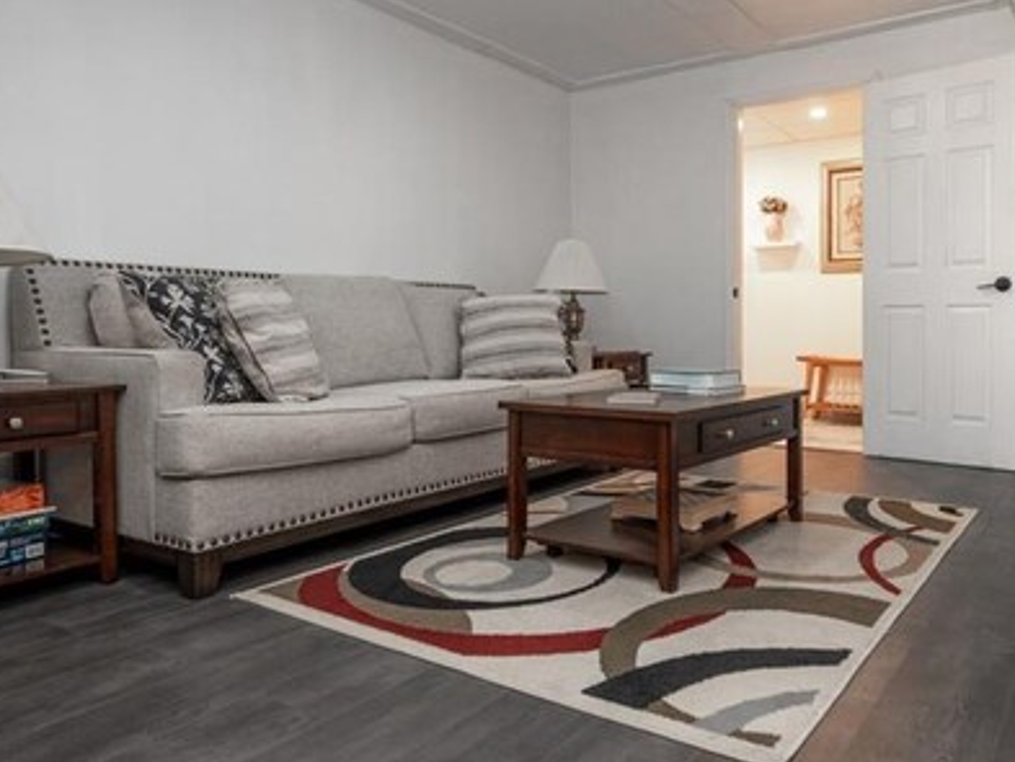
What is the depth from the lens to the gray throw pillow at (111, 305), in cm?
259.8
